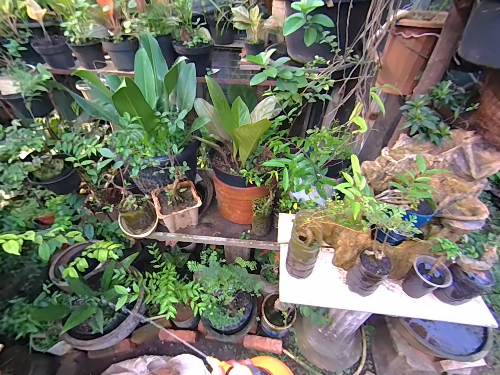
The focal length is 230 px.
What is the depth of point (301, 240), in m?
0.630
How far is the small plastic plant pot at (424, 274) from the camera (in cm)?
67.0
